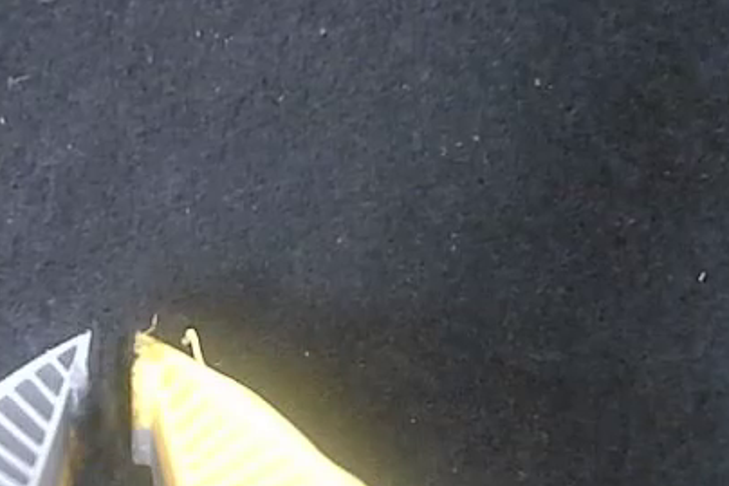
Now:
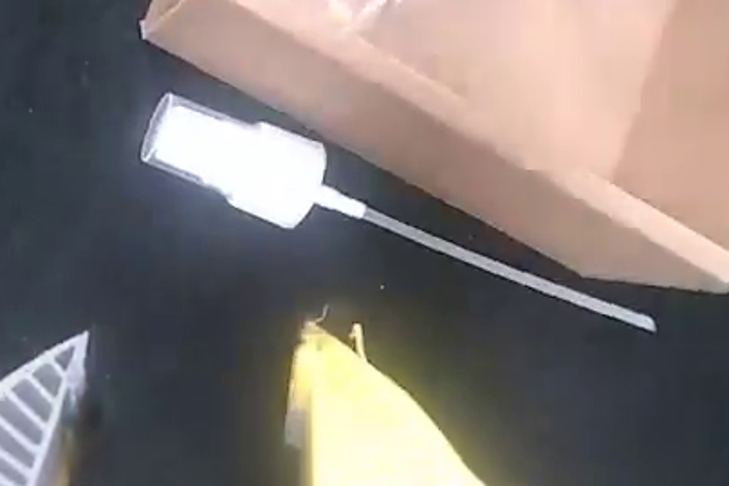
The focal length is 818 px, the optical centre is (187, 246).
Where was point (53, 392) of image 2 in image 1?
on the gripper
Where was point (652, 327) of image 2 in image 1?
out of view
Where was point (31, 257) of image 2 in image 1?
out of view
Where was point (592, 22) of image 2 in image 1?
out of view
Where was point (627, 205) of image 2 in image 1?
out of view
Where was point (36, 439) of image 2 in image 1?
on the gripper
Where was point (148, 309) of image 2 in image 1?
out of view
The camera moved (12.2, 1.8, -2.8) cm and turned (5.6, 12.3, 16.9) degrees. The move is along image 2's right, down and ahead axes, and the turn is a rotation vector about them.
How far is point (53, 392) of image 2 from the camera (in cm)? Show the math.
In image 1: it moves with the camera, so can't triangulate
Estimated depth ~ 11.5 cm
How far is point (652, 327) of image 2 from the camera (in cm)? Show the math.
In image 1: out of view, so can't triangulate
Estimated depth ~ 25.1 cm
